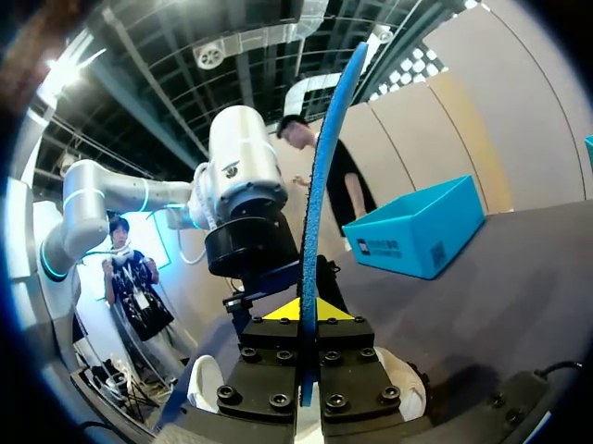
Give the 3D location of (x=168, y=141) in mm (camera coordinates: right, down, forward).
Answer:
(-3819, -2315, 3859)

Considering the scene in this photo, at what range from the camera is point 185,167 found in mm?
5247

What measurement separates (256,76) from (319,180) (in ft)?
18.592

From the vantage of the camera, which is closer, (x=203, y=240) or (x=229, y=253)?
(x=229, y=253)

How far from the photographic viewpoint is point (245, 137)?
0.757 feet

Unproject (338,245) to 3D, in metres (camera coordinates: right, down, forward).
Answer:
(0.271, 0.169, 1.820)

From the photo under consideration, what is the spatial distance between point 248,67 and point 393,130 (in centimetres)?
425.0

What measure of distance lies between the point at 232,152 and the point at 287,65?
221.15 inches

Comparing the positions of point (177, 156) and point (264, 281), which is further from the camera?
point (177, 156)

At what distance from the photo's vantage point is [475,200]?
38.7 centimetres

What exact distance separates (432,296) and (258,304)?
64.4cm

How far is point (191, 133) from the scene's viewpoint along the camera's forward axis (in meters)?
4.580

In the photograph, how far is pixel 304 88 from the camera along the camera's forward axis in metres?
4.576

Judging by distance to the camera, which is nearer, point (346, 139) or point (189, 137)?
point (346, 139)

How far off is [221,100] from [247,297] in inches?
227.79

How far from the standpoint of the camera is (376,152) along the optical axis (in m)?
1.798

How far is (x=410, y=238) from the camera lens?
35.7 centimetres

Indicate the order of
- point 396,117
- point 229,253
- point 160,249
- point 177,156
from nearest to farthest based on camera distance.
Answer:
point 229,253 → point 160,249 → point 396,117 → point 177,156

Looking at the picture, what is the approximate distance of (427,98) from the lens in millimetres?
1521

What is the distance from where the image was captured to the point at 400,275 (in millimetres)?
429

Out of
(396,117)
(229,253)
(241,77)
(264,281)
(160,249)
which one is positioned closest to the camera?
(229,253)

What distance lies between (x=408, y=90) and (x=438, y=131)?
1.903 feet

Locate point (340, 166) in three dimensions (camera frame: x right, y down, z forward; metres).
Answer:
(0.269, -0.541, 1.638)
